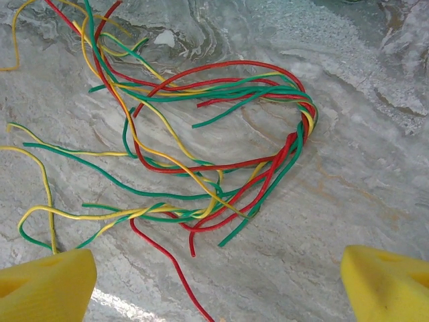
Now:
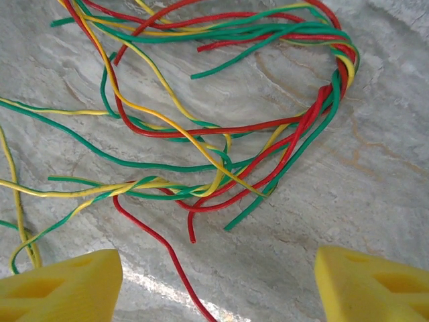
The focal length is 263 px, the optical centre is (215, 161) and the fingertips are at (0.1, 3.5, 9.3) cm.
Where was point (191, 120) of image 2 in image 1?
[192, 160]
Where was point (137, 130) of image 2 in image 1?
[150, 167]
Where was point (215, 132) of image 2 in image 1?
[210, 168]
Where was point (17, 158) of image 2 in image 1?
[53, 190]
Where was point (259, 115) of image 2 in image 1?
[244, 154]
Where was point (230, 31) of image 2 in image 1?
[223, 91]
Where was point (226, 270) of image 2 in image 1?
[220, 279]
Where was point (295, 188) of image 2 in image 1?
[274, 212]
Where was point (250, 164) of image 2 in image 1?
[237, 192]
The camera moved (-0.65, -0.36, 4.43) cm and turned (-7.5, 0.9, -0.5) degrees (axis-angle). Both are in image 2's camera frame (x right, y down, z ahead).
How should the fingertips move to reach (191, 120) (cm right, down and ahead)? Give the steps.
Match in image 1: (192, 160)
Lens distortion: small
Corrected for the turn = (192, 160) rotated by (7.5, -0.9, 0.5) degrees = (188, 125)
Shift in y = 125 - 120 = 5 px, too small to triangulate
Depth ~ 16.7 cm
Right of the camera = (x - centre x) * depth / focal length = (191 - 215) * 16.7 / 263 = -1.5 cm
Down from the camera = (y - centre y) * depth / focal length = (120 - 161) * 16.7 / 263 = -2.6 cm
Offset = (right, down, depth) - fingertips = (-1.5, -2.6, 16.7) - (0.1, 3.5, 9.3) = (-1.6, -6.1, 7.4) cm
Between the fingers? no
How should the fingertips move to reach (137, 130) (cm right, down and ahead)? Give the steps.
Match in image 1: (150, 167)
Lens distortion: small
Corrected for the turn = (150, 167) rotated by (7.5, -0.9, 0.5) degrees = (145, 132)
Shift in x = 145 - 137 = 8 px, too small to triangulate
Depth ~ 15.9 cm
Right of the camera = (x - centre x) * depth / focal length = (137 - 215) * 15.9 / 263 = -4.7 cm
Down from the camera = (y - centre y) * depth / focal length = (130 - 161) * 15.9 / 263 = -1.9 cm
Offset = (right, down, depth) - fingertips = (-4.7, -1.9, 15.9) - (0.1, 3.5, 9.3) = (-4.8, -5.4, 6.6) cm
Between the fingers? no
